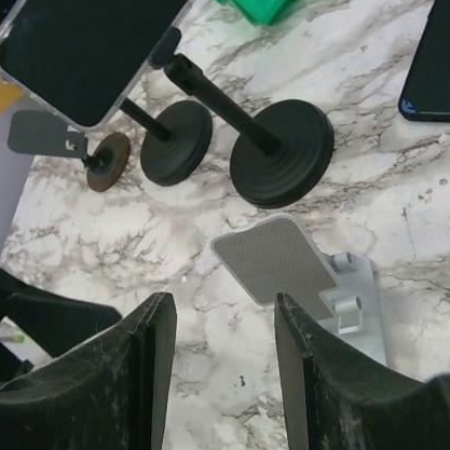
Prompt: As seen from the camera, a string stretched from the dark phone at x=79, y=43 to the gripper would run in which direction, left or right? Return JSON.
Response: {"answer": "right"}

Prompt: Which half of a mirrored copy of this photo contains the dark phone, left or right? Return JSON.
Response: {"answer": "right"}

